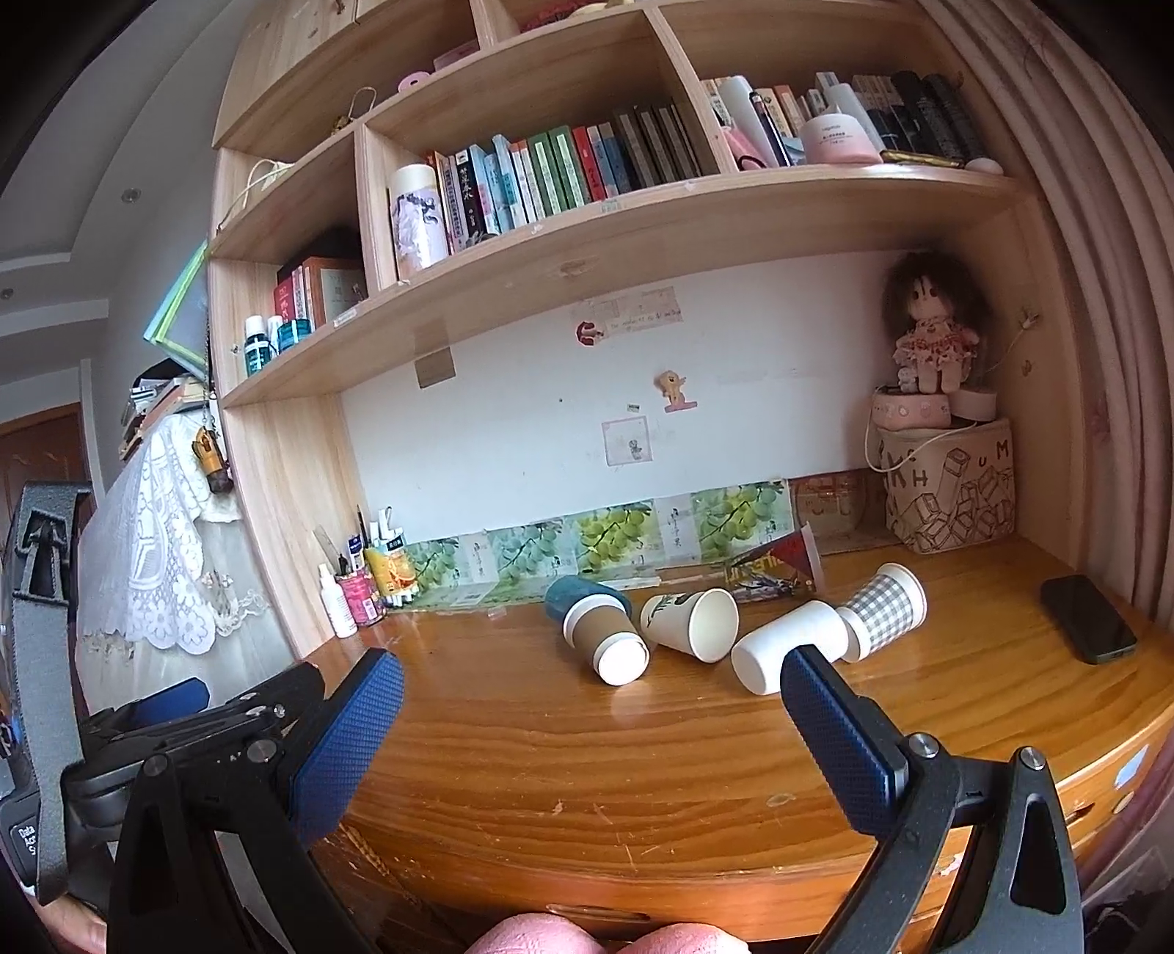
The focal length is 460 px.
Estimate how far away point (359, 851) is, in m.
0.323
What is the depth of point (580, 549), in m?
0.765
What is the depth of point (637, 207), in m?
0.337
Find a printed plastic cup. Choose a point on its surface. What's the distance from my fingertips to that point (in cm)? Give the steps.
Where the fingertips would meet: pixel (598, 644), depth: about 12.9 cm
Printed plastic cup: pixel (698, 624), depth: about 41.1 cm
Ahead = object depth - fingertip depth = 41.1 - 12.9 = 28.2 cm
Right of the fingertips: about 9.7 cm
Down from the fingertips: about 6.2 cm
Total distance = sqrt(ahead^2 + right^2 + down^2) = sqrt(28.2^2 + 9.7^2 + 6.2^2) = 30.5 cm
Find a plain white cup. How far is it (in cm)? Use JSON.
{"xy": [813, 624], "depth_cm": 34.1}
